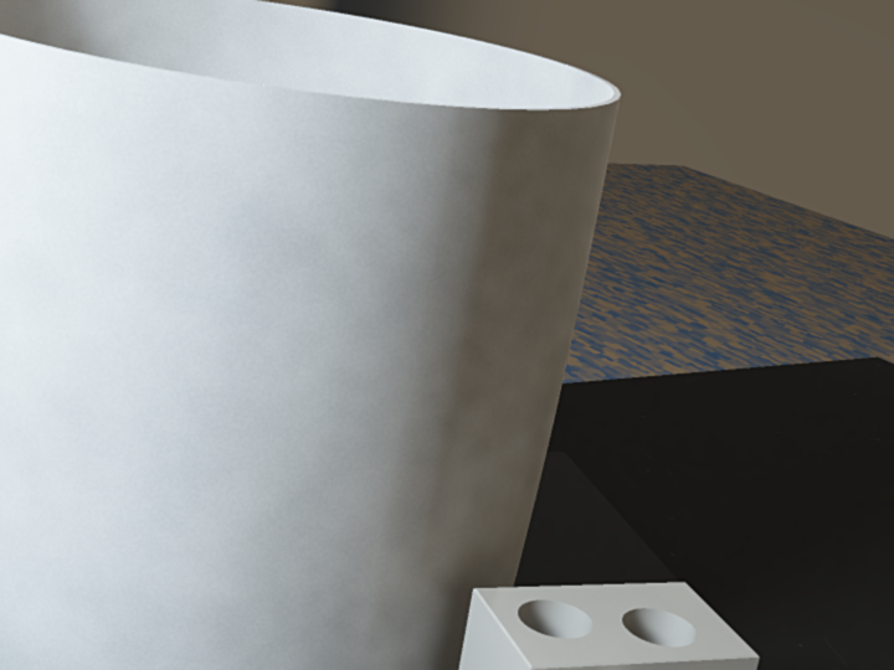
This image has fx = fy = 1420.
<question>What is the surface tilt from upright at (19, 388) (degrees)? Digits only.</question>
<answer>2</answer>
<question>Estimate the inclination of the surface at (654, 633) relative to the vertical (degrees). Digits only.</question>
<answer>0</answer>
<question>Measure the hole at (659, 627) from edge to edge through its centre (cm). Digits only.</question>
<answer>2.0</answer>
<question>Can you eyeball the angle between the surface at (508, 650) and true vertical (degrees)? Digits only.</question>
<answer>1</answer>
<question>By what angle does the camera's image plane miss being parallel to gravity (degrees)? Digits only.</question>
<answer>17</answer>
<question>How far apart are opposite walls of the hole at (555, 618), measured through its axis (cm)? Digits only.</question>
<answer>2.0</answer>
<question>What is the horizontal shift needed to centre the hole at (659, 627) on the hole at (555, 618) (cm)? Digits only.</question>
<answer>2.9</answer>
